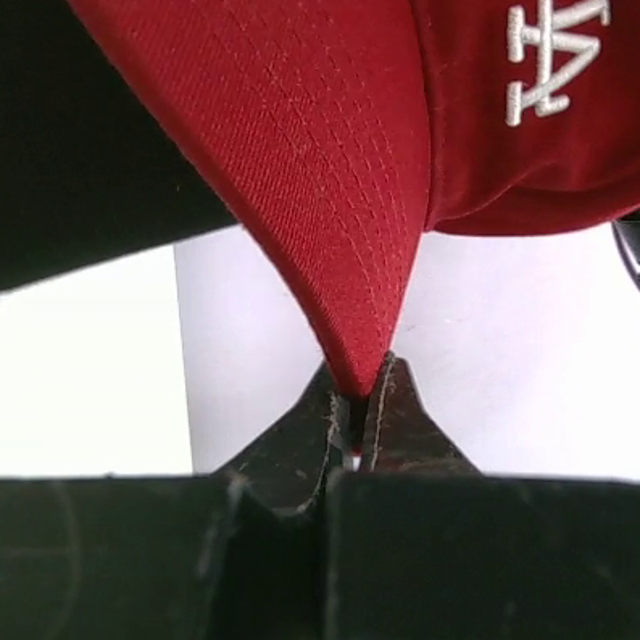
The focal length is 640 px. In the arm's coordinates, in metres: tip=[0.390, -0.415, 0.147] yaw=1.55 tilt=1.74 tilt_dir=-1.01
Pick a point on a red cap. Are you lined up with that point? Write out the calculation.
Red cap: at (477, 107)
Going straight down, the gripper lands: left of the picture
Gap right in the picture ≈ -0.029 m (measured in the arm's xy plane; from this camera angle, the point appears right of the landing spot)
Gap up in the picture ≈ -0.059 m
Picture right, in the arm's axes = (cos(yaw), sin(yaw)) = (cos(1.55), sin(1.55)) = (0.021, 1.000)
Picture up, in the arm's axes = (-sin(yaw), cos(yaw)) = (-1.000, 0.021)
Move = gap right × picture right + gap up × picture up = -0.029 × (0.021, 1.000) + (-0.059) × (-1.000, 0.021) = (0.058, -0.030) m
Goal = tip + move = (0.390, -0.415) + (0.058, -0.030) = (0.448, -0.445) m
Distance to move = √(0.058² + (-0.030)²) = 0.065 m
Lined up (within 0.02 m)? 0.065 ≥ 0.02, so no
